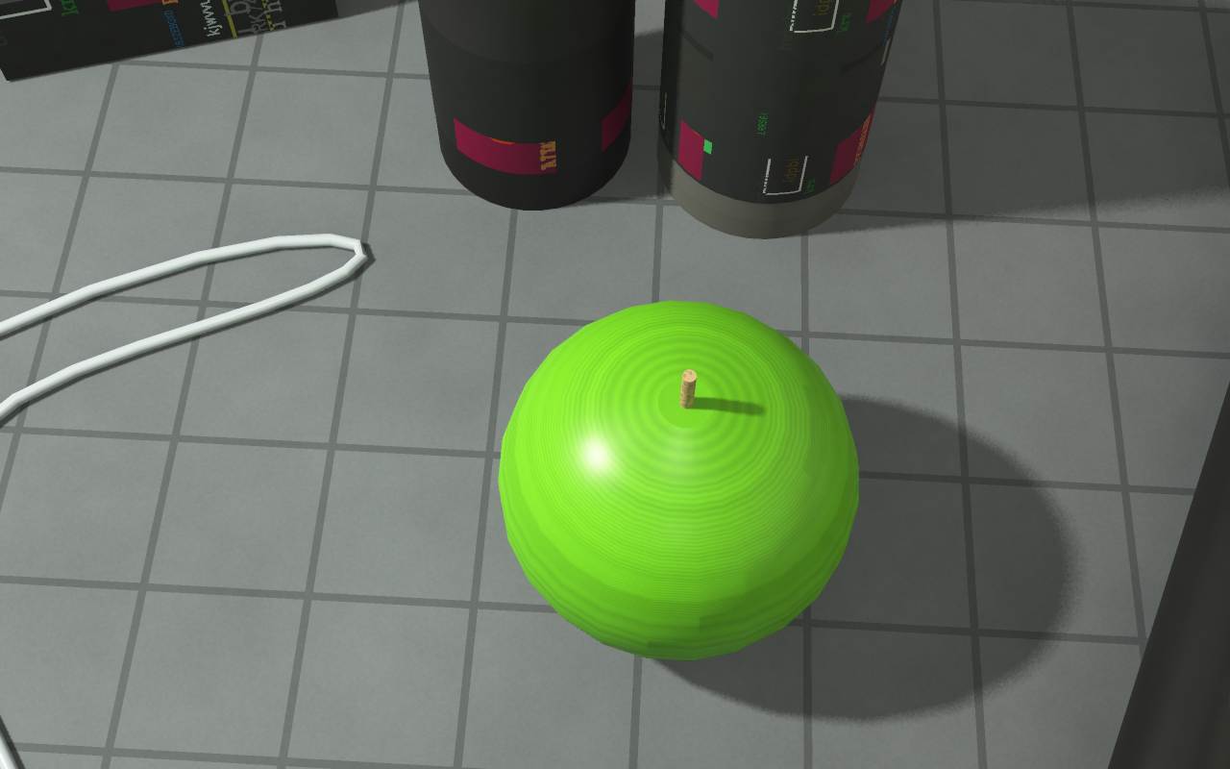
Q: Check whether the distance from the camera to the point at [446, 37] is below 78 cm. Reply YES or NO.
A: YES
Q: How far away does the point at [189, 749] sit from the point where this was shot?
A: roughly 31.0 cm
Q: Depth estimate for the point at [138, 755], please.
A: roughly 31.0 cm
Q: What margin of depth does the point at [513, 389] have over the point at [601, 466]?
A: roughly 7.7 cm
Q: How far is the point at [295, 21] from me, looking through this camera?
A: roughly 39.9 cm
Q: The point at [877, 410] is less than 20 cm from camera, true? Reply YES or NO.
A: NO
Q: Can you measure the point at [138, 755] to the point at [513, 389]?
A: roughly 11.2 cm
